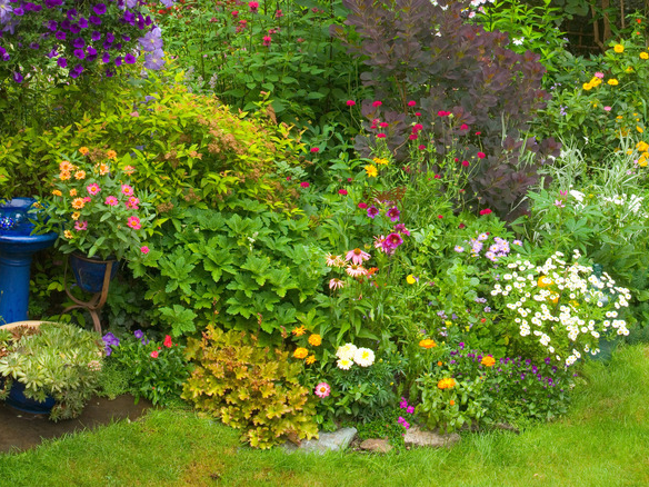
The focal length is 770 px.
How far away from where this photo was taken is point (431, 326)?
13.1 ft

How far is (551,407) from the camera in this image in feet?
12.7

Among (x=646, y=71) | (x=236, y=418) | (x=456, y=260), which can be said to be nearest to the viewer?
(x=236, y=418)

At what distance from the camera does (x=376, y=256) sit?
13.2ft

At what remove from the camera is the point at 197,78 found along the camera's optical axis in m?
5.60

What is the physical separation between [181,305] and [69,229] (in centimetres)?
64

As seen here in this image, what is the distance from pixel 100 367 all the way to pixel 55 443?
354mm

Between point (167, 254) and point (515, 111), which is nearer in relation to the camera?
point (167, 254)

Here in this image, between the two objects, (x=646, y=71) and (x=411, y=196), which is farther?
(x=646, y=71)

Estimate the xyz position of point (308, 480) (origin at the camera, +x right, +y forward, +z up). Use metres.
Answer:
(-0.07, 3.27, -1.01)

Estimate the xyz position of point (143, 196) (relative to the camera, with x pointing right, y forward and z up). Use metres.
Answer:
(-0.88, 3.76, 0.23)

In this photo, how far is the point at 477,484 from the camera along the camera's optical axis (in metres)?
3.30

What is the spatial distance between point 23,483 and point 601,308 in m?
2.92

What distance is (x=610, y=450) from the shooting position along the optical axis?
358 centimetres

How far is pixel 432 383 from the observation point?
12.2 ft

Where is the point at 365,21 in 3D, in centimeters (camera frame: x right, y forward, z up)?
(26, 497, 144)

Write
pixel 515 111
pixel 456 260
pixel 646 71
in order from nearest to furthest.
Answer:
pixel 456 260, pixel 515 111, pixel 646 71

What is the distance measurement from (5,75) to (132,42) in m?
0.65

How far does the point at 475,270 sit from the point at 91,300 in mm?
2041

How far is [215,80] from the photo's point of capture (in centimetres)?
560

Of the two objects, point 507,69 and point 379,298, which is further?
point 507,69

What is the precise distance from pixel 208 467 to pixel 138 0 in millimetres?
2288

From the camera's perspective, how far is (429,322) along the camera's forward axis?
4018 millimetres
